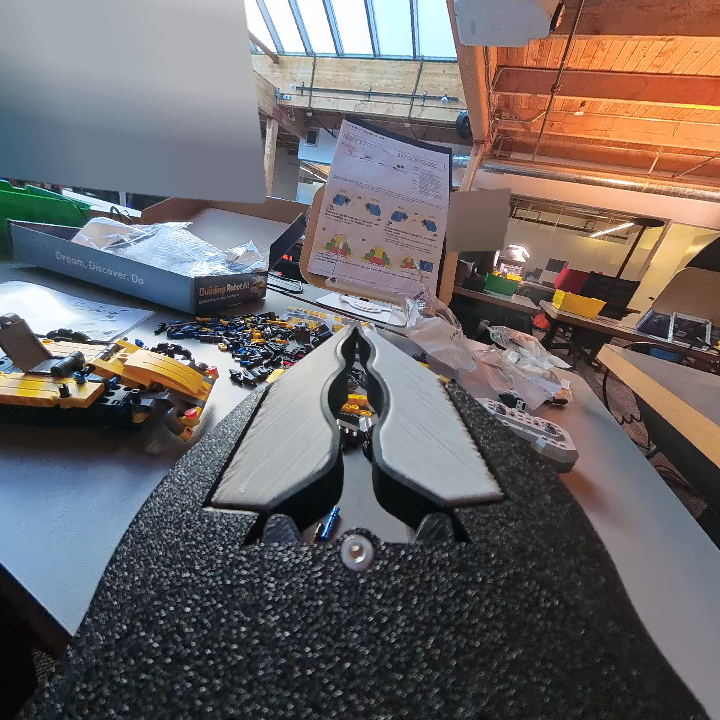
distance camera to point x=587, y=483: 30 centimetres
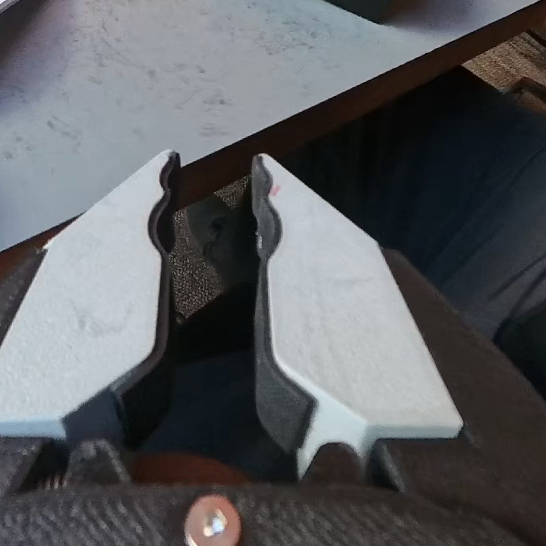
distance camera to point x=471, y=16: 26 centimetres
